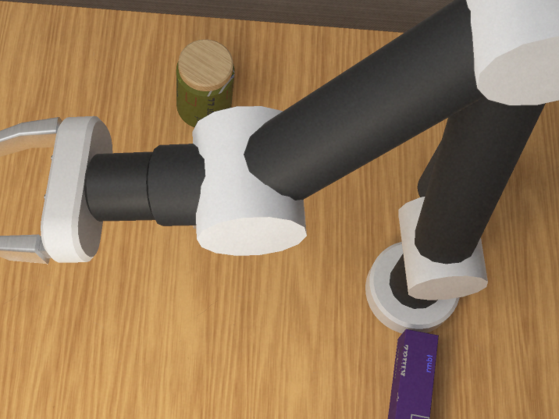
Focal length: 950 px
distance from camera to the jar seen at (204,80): 1.096 m
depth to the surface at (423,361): 1.059 m
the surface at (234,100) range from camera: 1.215 m
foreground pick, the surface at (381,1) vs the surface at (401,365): the surface at (401,365)
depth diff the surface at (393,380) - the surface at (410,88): 0.483 m
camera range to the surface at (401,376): 1.051 m
